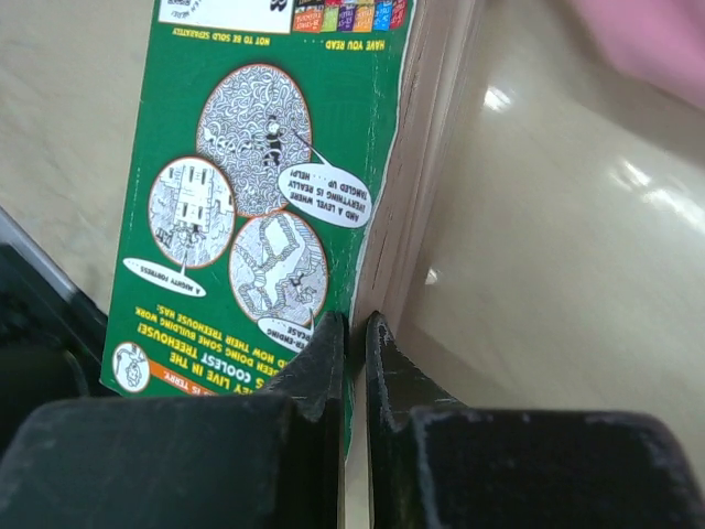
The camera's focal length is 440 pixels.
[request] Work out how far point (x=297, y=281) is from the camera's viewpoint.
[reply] 0.157 metres
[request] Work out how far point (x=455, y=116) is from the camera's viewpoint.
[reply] 0.151 metres
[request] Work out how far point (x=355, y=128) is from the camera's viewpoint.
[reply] 0.145 metres
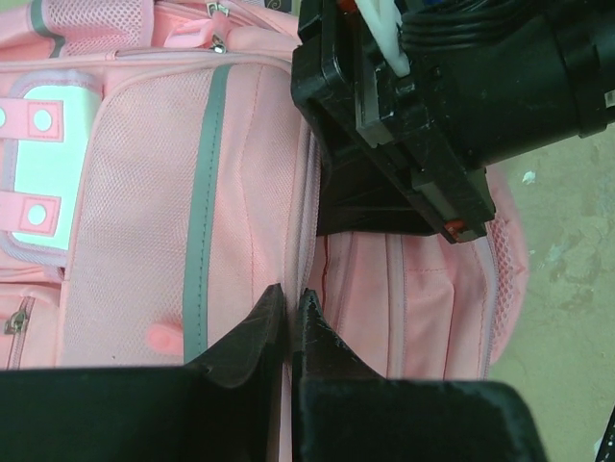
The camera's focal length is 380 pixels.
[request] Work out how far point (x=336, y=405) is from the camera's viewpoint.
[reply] 0.031 metres
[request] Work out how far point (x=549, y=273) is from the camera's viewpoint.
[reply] 0.275 metres
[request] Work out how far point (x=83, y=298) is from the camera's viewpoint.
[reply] 0.170 metres
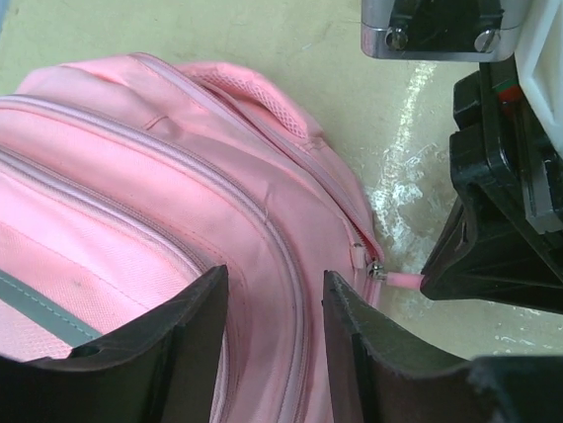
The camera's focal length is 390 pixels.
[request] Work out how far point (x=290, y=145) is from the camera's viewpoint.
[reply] 0.235 metres
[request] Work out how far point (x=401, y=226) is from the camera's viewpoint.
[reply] 0.273 metres
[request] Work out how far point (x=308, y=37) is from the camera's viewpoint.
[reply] 0.313 metres
